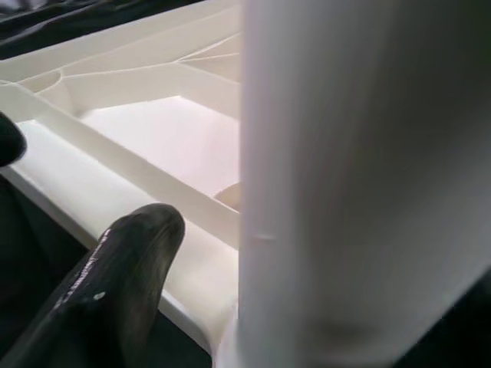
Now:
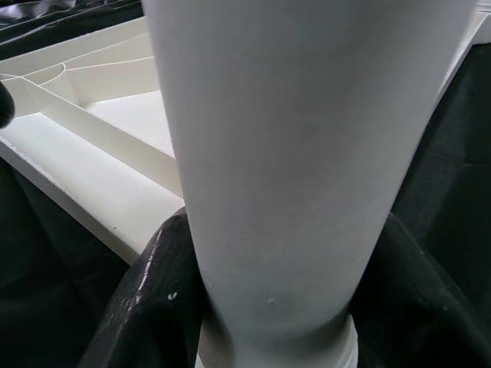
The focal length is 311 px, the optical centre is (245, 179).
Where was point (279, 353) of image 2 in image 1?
out of view
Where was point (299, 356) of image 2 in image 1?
out of view
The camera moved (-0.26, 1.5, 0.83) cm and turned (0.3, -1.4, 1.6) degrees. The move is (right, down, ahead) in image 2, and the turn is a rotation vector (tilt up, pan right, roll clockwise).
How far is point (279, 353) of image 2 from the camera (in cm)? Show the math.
In image 1: out of view, so can't triangulate
Depth by eye ≈ 6.4 cm
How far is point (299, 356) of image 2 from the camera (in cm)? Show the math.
In image 1: out of view, so can't triangulate
Depth by eye ≈ 6.5 cm
